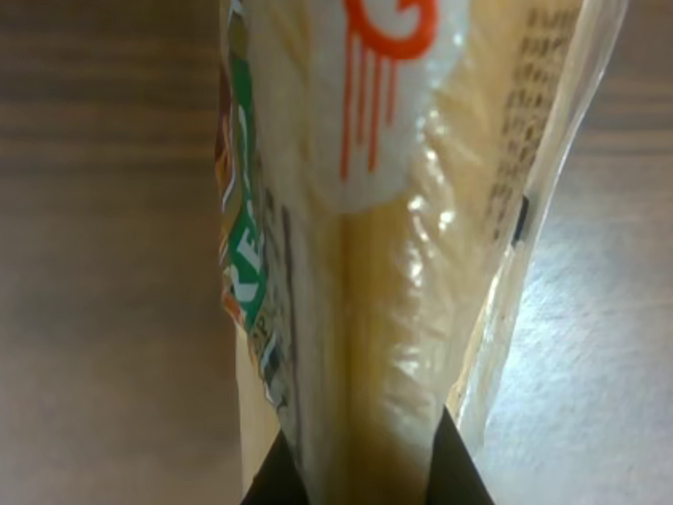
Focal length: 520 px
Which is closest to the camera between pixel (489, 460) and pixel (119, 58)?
Pixel (119, 58).
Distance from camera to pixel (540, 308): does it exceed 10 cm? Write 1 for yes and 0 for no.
1
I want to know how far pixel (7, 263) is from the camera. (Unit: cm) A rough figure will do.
17 cm.
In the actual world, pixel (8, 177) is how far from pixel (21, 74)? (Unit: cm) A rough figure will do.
3 cm.
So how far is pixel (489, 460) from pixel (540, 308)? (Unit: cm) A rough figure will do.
8 cm.
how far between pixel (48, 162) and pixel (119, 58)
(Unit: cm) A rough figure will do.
4 cm.
